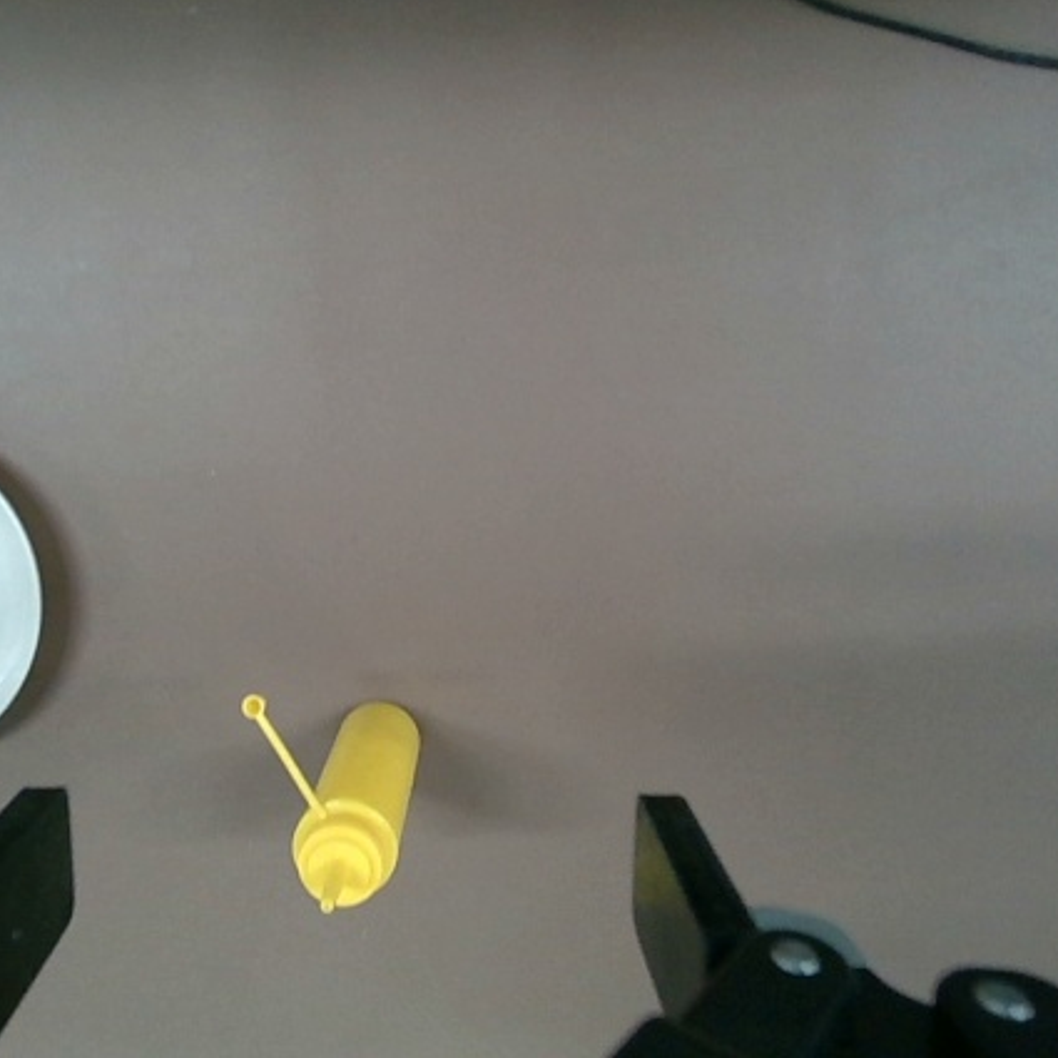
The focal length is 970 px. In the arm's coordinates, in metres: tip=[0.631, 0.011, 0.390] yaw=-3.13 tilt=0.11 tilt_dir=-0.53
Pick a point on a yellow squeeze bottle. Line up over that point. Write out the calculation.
Yellow squeeze bottle: at (349, 832)
Spot straight below the gripper: (464, 529)
Gap right in the picture ~ -0.044 m
Gap up in the picture ~ -0.114 m
Picture right, in the arm's axes = (cos(yaw), sin(yaw)) = (cos(-3.13), sin(-3.13)) = (-1.000, -0.012)
Picture up, in the arm's axes = (-sin(yaw), cos(yaw)) = (0.012, -1.000)
Move = gap right * picture right + gap up * picture up = -0.044 * (-1.000, -0.012) + (-0.114) * (0.012, -1.000) = (0.043, 0.115) m
New position = tip + move = (0.631, 0.011) + (0.043, 0.115) = (0.674, 0.126) m
Length of the move = sqrt(0.043**2 + 0.115**2) = 0.123 m
Already lined up (within 0.02 m)? 0.123 >= 0.02, so no
